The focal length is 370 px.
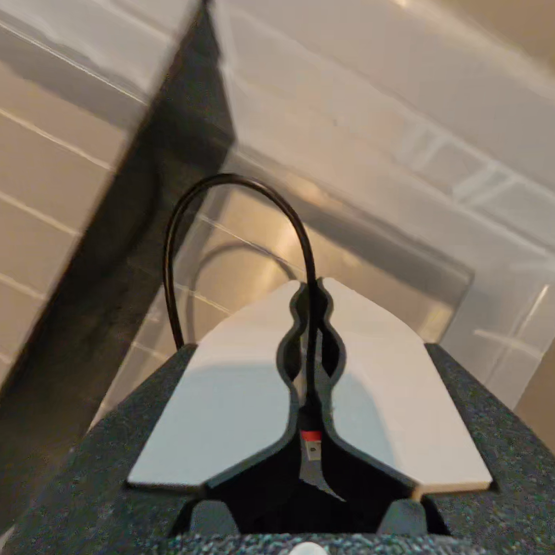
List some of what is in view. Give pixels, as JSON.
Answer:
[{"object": "black USB cable", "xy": [228, 179]}]

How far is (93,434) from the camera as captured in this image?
0.072 m

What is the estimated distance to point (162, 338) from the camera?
0.183m

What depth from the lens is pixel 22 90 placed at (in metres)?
0.193

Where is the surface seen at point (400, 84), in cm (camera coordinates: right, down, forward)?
(3.3, -5.0, 10.1)

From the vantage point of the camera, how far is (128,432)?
0.235 ft

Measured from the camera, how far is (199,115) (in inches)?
5.80

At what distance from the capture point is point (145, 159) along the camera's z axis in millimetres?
126

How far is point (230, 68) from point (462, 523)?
0.469ft

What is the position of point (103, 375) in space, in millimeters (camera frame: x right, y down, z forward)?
(-75, 44, 167)

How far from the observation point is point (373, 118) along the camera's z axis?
0.119 meters

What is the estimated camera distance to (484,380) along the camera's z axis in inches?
5.30
